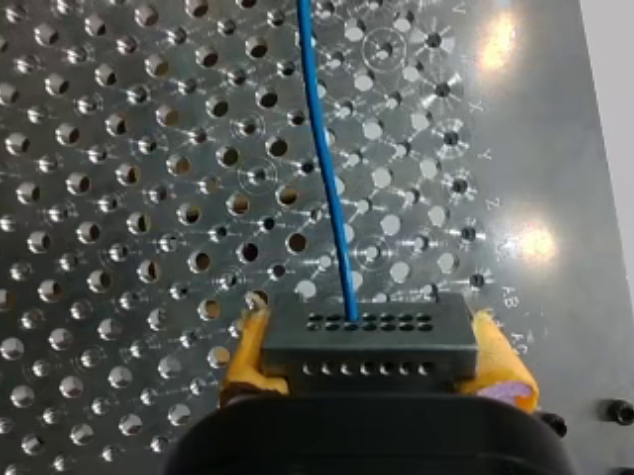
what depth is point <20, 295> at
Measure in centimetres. Along the camera's viewing axis, point <20, 295> is 24.8 cm out.
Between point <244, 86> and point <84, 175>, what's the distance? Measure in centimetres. Point <244, 86> and point <84, 175> are 7.3 cm apart.
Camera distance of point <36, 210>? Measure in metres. The depth of point <36, 210> is 0.248 m.
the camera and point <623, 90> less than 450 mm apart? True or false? True.
